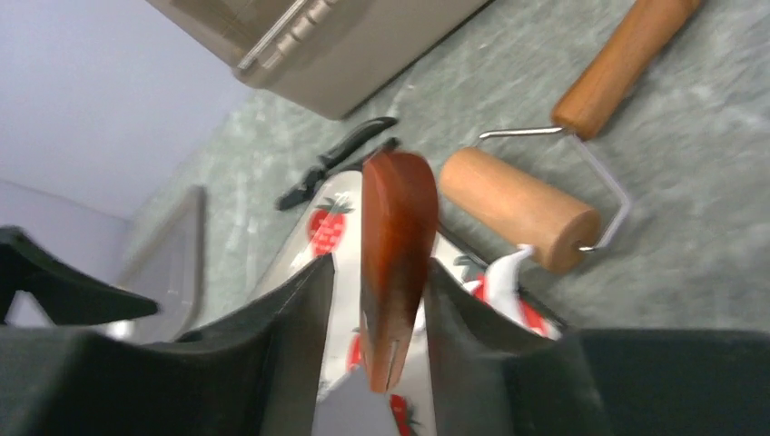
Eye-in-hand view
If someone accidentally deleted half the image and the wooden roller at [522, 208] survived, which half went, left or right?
Left
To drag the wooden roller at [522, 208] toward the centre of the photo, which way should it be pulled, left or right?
Left
